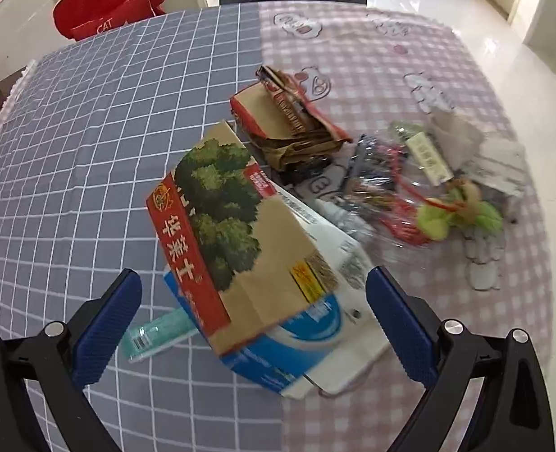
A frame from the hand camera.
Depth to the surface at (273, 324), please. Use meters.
0.143 m
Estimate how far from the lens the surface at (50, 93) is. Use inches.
14.5 in
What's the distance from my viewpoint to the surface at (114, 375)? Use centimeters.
20.4 cm
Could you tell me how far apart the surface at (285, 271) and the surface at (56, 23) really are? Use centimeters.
115.9 cm
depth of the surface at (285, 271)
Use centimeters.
14.7 cm
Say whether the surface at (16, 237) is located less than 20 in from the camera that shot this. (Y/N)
Y
